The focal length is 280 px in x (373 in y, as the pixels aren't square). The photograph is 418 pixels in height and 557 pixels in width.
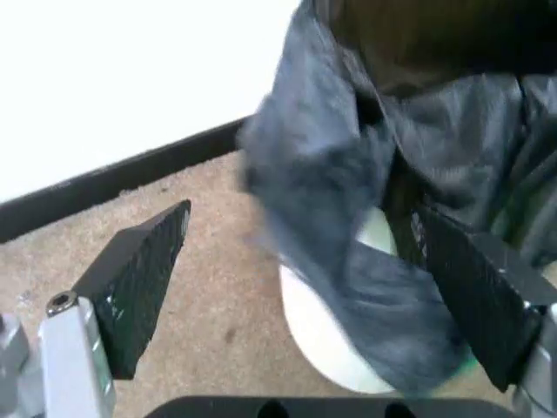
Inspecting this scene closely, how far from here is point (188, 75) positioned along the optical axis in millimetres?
483

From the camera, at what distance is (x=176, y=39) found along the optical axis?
0.447 meters

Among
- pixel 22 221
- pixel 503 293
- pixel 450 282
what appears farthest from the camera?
pixel 22 221

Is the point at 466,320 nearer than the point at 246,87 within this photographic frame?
Yes

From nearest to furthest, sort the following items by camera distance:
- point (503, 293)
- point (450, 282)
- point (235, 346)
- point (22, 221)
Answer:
point (503, 293) → point (450, 282) → point (235, 346) → point (22, 221)

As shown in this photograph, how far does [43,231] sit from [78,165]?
0.114 metres

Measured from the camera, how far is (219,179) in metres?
0.567

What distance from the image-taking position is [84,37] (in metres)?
0.390

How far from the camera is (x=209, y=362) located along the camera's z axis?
1.187 feet

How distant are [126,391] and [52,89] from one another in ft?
1.084

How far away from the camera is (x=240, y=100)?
556 mm

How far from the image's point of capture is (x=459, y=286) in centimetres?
9.9

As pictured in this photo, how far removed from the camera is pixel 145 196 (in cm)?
53.7

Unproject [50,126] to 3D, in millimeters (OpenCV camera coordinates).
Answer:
(-340, -94, 418)

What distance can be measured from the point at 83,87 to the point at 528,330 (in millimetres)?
519

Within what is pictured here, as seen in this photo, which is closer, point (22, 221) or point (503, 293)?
point (503, 293)

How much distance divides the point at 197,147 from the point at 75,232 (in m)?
0.240

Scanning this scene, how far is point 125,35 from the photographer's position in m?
0.412

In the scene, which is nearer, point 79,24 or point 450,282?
point 450,282

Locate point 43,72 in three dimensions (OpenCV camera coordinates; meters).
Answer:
(-0.324, -0.142, 0.387)

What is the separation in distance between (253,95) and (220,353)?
0.369 m

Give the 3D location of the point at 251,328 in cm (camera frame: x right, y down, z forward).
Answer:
(-3.6, 12.2, 38.8)

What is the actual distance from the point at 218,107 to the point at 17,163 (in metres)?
0.316
